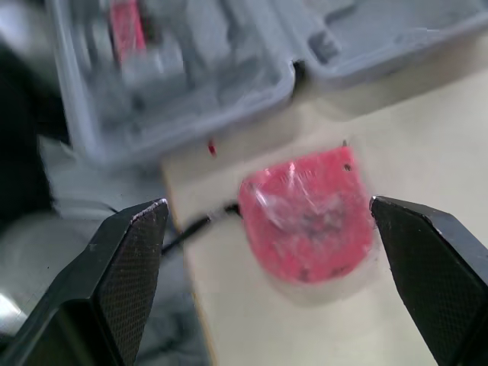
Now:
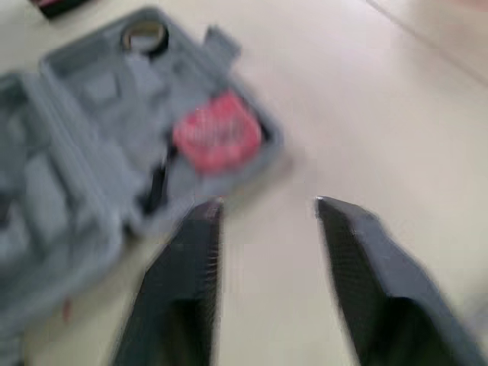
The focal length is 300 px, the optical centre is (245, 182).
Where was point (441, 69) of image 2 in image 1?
out of view
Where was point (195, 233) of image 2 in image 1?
on the gripper
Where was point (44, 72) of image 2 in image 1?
out of view
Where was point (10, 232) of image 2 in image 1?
[164, 51]
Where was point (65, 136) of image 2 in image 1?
out of view
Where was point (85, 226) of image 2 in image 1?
[249, 60]
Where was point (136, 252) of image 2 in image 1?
[301, 103]
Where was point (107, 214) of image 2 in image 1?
[279, 49]
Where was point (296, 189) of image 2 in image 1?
out of view
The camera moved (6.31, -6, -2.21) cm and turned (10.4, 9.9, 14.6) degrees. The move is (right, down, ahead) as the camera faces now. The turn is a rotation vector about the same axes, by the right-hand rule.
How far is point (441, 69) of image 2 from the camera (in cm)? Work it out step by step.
Match in image 1: out of view, so can't triangulate
Depth: about 24.9 cm
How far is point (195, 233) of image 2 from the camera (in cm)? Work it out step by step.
Match in image 1: it moves with the camera, so can't triangulate
Depth: about 7.1 cm
